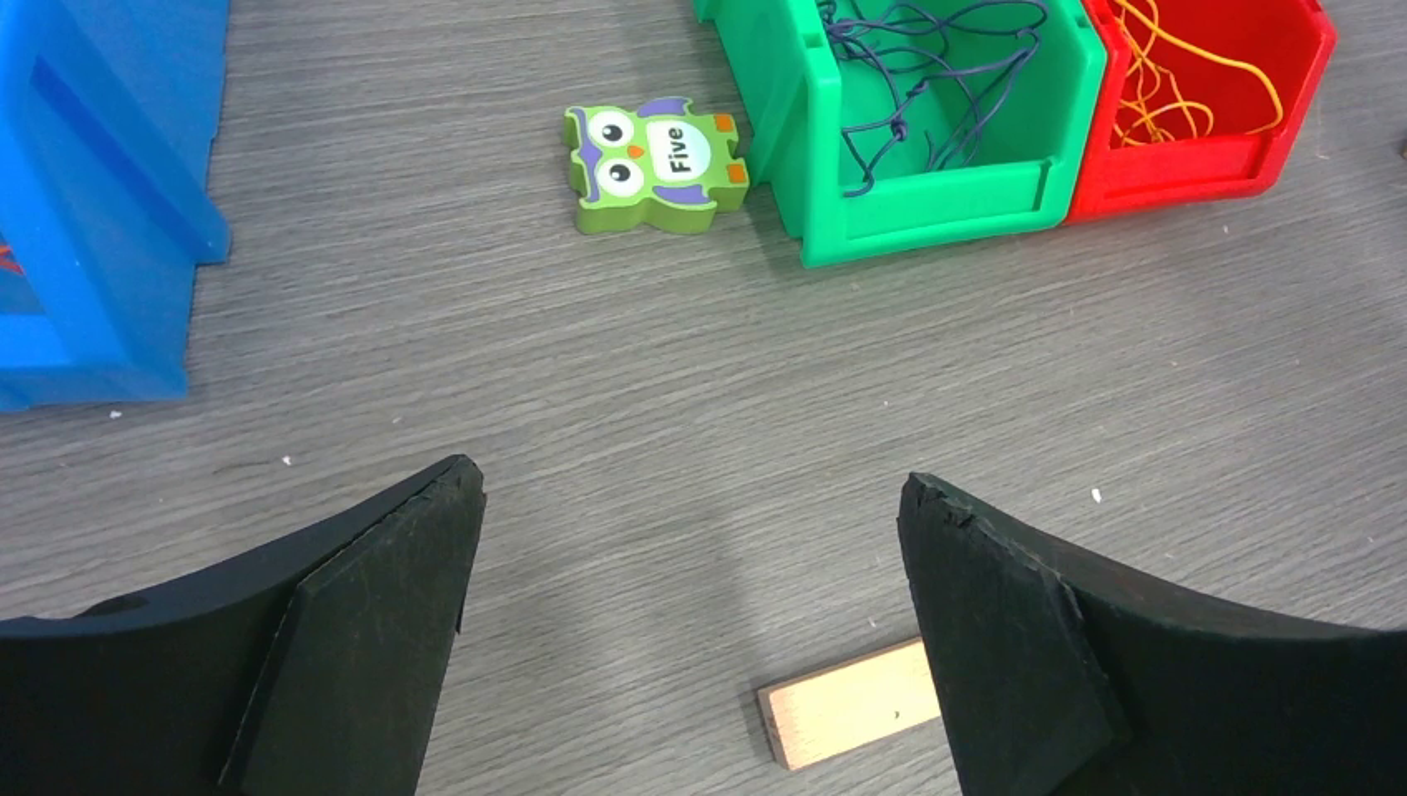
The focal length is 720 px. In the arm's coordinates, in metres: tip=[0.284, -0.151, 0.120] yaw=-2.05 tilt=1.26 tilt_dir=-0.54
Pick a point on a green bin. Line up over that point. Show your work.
Green bin: at (813, 95)
Going straight down, the gripper lands at: (636, 568)
Offset right in the picture ≈ 0.047 m
Offset up in the picture ≈ 0.143 m
Picture right, in the arm's axes = (cos(yaw), sin(yaw)) = (cos(-2.05), sin(-2.05)) = (-0.461, -0.887)
Picture up, in the arm's axes = (-sin(yaw), cos(yaw)) = (0.887, -0.461)
Move = offset right * picture right + offset up * picture up = 0.047 * (-0.461, -0.887) + 0.143 * (0.887, -0.461) = (0.105, -0.108) m
New position = tip + move = (0.284, -0.151) + (0.105, -0.108) = (0.389, -0.259) m
Length of the move = sqrt(0.105^2 + (-0.108)^2) = 0.151 m
Lined up to begin with (within 0.02 m)? 0.151 >= 0.02, so no
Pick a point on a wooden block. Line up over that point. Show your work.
Wooden block: at (866, 697)
Going straight down, the gripper lands at: (636, 568)
Offset right in the picture ≈ 0.076 m
Offset up in the picture ≈ -0.043 m
Picture right, in the arm's axes = (cos(yaw), sin(yaw)) = (cos(-2.05), sin(-2.05)) = (-0.461, -0.887)
Picture up, in the arm's axes = (-sin(yaw), cos(yaw)) = (0.887, -0.461)
Move = offset right * picture right + offset up * picture up = 0.076 * (-0.461, -0.887) + (-0.043) * (0.887, -0.461) = (-0.073, -0.048) m
New position = tip + move = (0.284, -0.151) + (-0.073, -0.048) = (0.211, -0.199) m
Length of the move = sqrt((-0.073)^2 + (-0.048)^2) = 0.087 m
Lined up to begin with (within 0.02 m)? 0.087 >= 0.02, so no
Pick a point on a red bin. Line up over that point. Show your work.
Red bin: at (1273, 33)
Going straight down, the gripper lands at: (636, 568)
Offset right in the picture ≈ 0.266 m
Offset up in the picture ≈ 0.225 m
Picture right, in the arm's axes = (cos(yaw), sin(yaw)) = (cos(-2.05), sin(-2.05)) = (-0.461, -0.887)
Picture up, in the arm's axes = (-sin(yaw), cos(yaw)) = (0.887, -0.461)
Move = offset right * picture right + offset up * picture up = 0.266 * (-0.461, -0.887) + 0.225 * (0.887, -0.461) = (0.077, -0.340) m
New position = tip + move = (0.284, -0.151) + (0.077, -0.340) = (0.361, -0.491) m
Length of the move = sqrt(0.077^2 + (-0.340)^2) = 0.349 m
Lined up to begin with (within 0.02 m)? 0.349 >= 0.02, so no
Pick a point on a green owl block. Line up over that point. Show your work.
Green owl block: at (657, 169)
Going straight down, the gripper lands at: (636, 568)
Offset right in the picture ≈ 0.002 m
Offset up in the picture ≈ 0.150 m
Picture right, in the arm's axes = (cos(yaw), sin(yaw)) = (cos(-2.05), sin(-2.05)) = (-0.461, -0.887)
Picture up, in the arm's axes = (-sin(yaw), cos(yaw)) = (0.887, -0.461)
Move = offset right * picture right + offset up * picture up = 0.002 * (-0.461, -0.887) + 0.150 * (0.887, -0.461) = (0.132, -0.071) m
New position = tip + move = (0.284, -0.151) + (0.132, -0.071) = (0.416, -0.222) m
Length of the move = sqrt(0.132^2 + (-0.071)^2) = 0.150 m
Lined up to begin with (within 0.02 m)? 0.150 >= 0.02, so no
